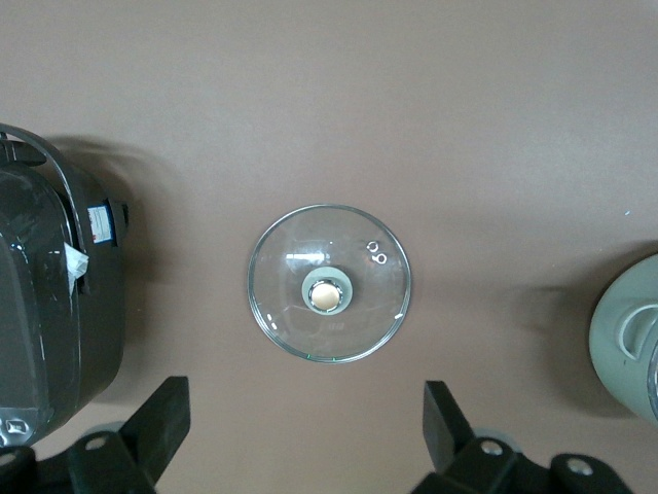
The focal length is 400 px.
Along the tool's pointing axis, how far past the tip is the lid at (330, 275)?
1. 61.2 cm
2. 38.3 cm
2

How far do the fingertips need to slide left or right to match up with the lid at (330, 275)?
right 0.7 cm

